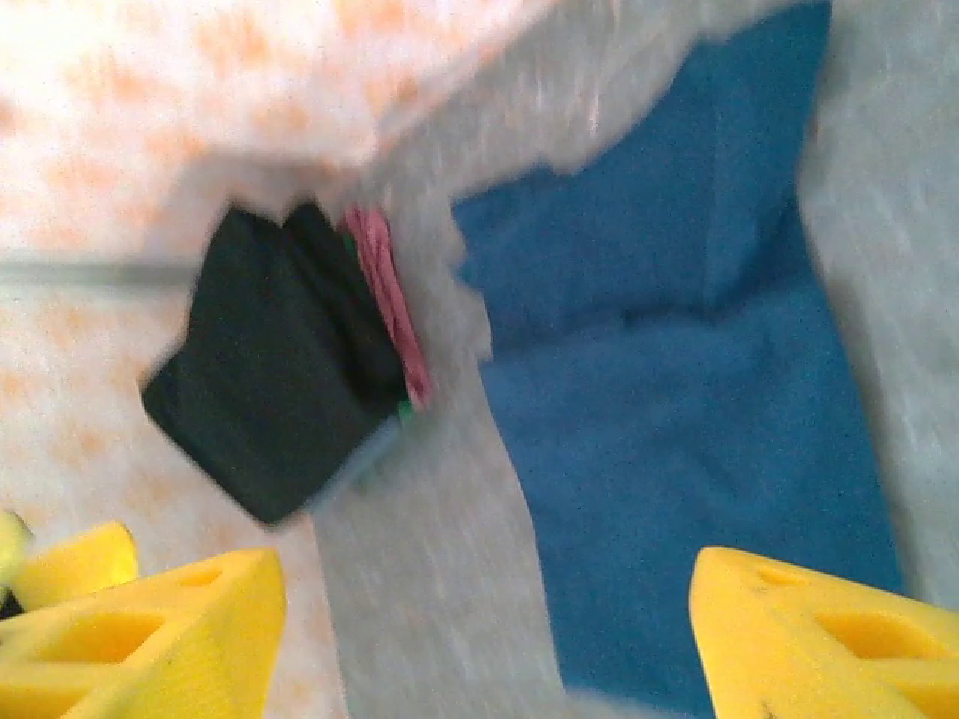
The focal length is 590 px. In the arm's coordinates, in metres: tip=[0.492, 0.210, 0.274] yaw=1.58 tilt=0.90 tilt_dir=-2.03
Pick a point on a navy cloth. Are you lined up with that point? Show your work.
Navy cloth: pixel (675, 400)
Going straight down, the gripper lands at: (908, 399)
Offset right in the picture ~ -0.100 m
Offset up in the picture ~ -0.009 m
Picture right, in the arm's axes = (cos(yaw), sin(yaw)) = (cos(1.58), sin(1.58)) = (-0.009, 1.000)
Picture up, in the arm's axes = (-sin(yaw), cos(yaw)) = (-1.000, -0.009)
Move = offset right * picture right + offset up * picture up = -0.100 * (-0.009, 1.000) + (-0.009) * (-1.000, -0.009) = (0.010, -0.100) m
Goal = tip + move = (0.492, 0.210) + (0.010, -0.100) = (0.502, 0.110) m
Length of the move = sqrt(0.010**2 + (-0.100)**2) = 0.100 m
Lined up (within 0.02 m)? 0.100 >= 0.02, so no
